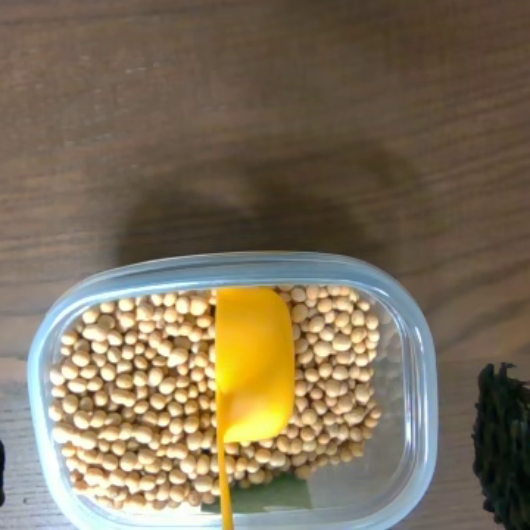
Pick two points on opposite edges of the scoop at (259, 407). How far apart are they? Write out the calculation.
True span ≈ 3.2 cm
Opposite edges: (217, 408), (293, 407)
Span in the image = √((293 - 217)² + (408 - 407)²) = 76 px
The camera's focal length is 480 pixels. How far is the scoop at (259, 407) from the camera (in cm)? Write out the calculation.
Depth = focal length × true span / span in the image = 480 × 3.2 / 76 = 20.2 cm
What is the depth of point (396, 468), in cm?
19.9
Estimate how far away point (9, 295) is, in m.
0.263
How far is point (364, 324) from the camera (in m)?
0.211
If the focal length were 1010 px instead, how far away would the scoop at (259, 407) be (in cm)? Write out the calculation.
Depth = focal length × true span / span in the image = 1010 × 3.2 / 76 = 42.5 cm
